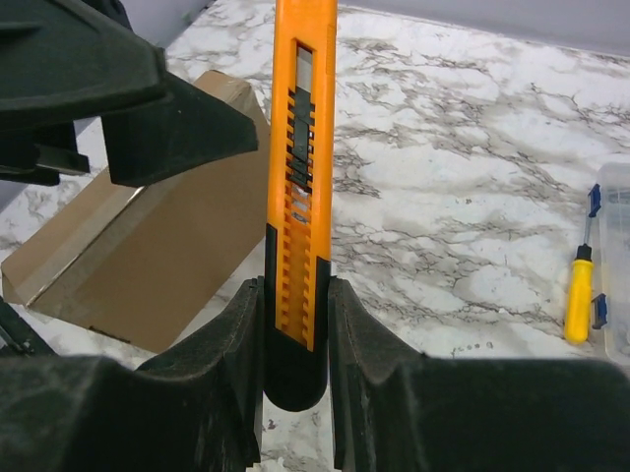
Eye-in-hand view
depth reading for the spot at pixel (x=309, y=96) ... 13.8 cm
estimated 3D distance, the spot at pixel (x=85, y=112) to the spot at pixel (x=325, y=162) ... 7.5 cm
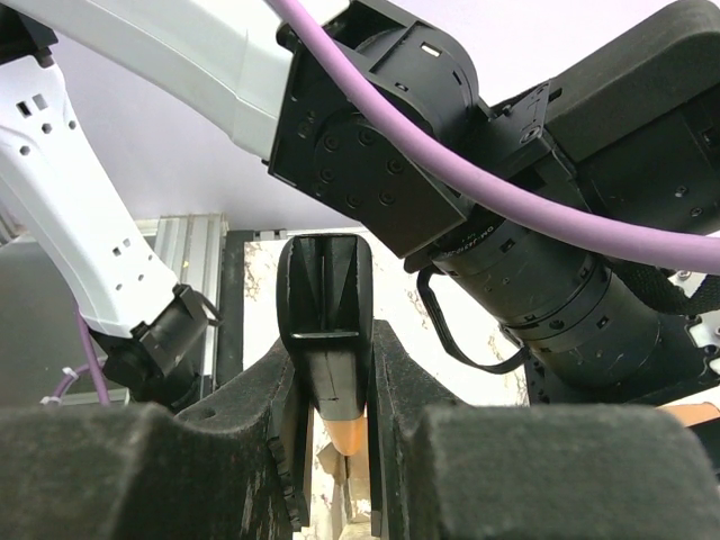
depth reading for the spot at pixel (x=78, y=82) ... 50.4 cm
estimated 3D distance, the spot at pixel (x=78, y=82) to the spot at pixel (x=692, y=371) ... 62.6 cm
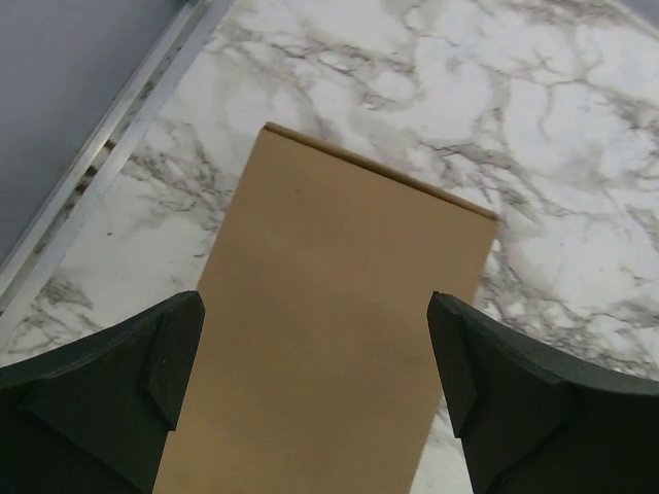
depth reading for the spot at pixel (x=436, y=474) ... 33.3 cm
estimated 3D distance, the spot at pixel (x=181, y=286) to the spot at pixel (x=257, y=398) ... 11.6 cm
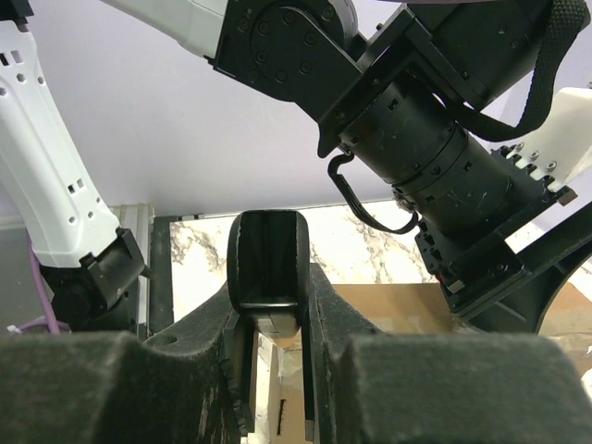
depth reading for the spot at pixel (x=199, y=221) ... 64.6 cm
estimated 3D distance, the spot at pixel (x=84, y=133) to the spot at pixel (x=546, y=423) ... 66.6 cm
